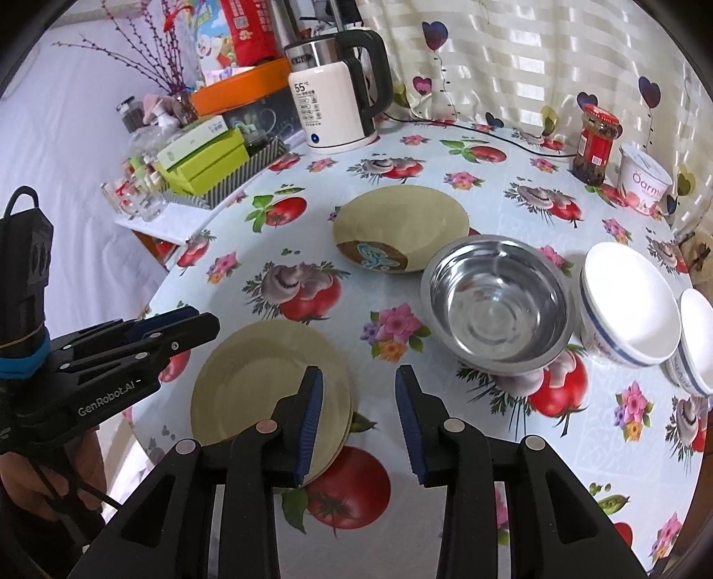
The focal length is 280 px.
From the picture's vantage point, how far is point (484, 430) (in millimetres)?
171

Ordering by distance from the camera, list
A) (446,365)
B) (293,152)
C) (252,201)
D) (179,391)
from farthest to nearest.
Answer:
(293,152) → (252,201) → (179,391) → (446,365)

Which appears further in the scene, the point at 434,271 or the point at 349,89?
the point at 349,89

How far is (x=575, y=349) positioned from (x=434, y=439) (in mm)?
203

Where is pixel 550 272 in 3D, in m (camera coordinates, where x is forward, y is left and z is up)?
(0.188, -0.164, 0.026)

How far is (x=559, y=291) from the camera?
0.179 meters

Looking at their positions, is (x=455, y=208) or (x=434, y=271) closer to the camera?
(x=434, y=271)

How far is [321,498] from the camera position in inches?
6.54

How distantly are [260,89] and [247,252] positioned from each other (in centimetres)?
41.6

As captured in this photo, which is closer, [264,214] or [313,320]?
[313,320]

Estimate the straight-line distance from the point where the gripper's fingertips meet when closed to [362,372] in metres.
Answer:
0.093

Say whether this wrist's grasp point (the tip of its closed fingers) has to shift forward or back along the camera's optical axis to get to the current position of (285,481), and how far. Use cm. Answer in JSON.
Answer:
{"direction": "back", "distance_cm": 6.4}

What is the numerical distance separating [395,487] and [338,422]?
6.6 centimetres

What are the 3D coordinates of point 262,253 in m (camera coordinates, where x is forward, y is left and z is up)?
(0.332, 0.120, 0.063)

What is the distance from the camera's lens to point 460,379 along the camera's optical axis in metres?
0.198

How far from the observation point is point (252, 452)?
0.065 metres

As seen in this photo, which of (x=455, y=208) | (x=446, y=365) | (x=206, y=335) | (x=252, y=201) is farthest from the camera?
(x=252, y=201)

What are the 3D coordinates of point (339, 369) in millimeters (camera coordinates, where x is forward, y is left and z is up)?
(209, 13, -52)

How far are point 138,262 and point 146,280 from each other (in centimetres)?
9.3

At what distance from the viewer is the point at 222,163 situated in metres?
0.455

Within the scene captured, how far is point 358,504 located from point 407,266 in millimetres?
206

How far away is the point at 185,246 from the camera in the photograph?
0.426m

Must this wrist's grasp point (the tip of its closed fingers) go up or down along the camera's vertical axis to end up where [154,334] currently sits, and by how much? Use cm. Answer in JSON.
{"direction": "up", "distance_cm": 1.9}

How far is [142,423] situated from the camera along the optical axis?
22.6cm

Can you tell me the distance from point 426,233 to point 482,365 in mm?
171

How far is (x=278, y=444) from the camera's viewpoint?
7.3 centimetres

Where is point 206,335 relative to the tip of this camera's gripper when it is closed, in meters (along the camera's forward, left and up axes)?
(0.029, 0.098, 0.015)
